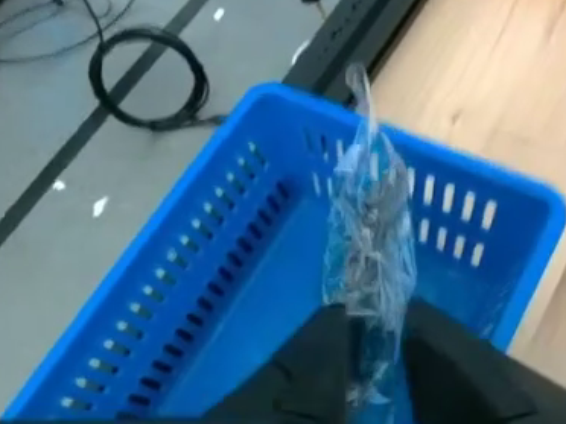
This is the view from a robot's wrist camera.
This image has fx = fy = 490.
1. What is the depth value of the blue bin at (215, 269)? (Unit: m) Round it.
0.18 m
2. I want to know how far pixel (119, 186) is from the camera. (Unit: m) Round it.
1.36 m
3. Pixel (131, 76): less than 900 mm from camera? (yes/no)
no
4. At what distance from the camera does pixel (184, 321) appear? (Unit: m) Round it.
0.18 m
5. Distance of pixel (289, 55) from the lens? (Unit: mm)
1397 mm
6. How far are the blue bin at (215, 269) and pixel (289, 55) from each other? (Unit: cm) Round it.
130 cm
